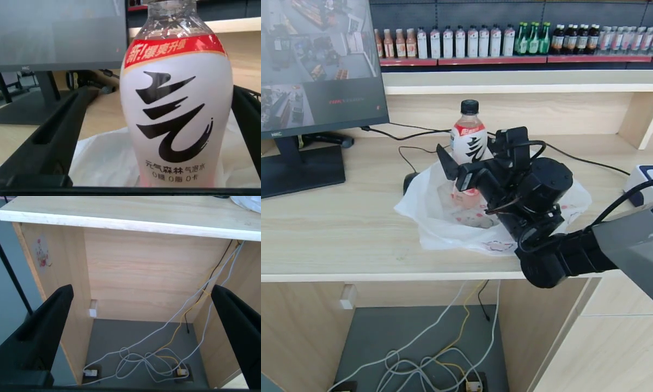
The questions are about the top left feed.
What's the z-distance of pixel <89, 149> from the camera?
Pixel <89, 149> sits about 16.6 centimeters away.
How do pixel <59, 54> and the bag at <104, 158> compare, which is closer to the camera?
Looks like the bag at <104, 158>.
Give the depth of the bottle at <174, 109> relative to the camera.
About 8.4 centimeters.
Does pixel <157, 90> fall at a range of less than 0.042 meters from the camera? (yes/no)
no
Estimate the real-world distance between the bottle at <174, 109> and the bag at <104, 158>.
I get 11.9 centimeters.
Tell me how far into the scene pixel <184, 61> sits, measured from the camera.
Depth: 8.1 centimeters.
